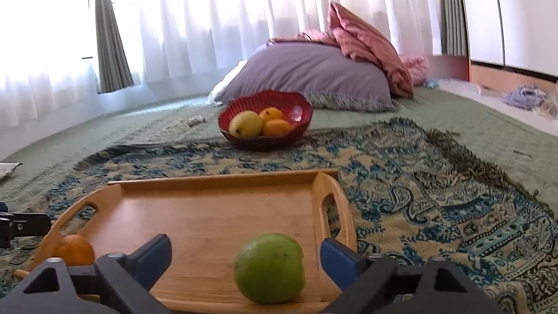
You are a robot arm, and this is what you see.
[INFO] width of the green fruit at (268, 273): 5.2cm
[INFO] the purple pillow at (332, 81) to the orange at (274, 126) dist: 41.7cm
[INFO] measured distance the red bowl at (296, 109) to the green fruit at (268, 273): 52.7cm
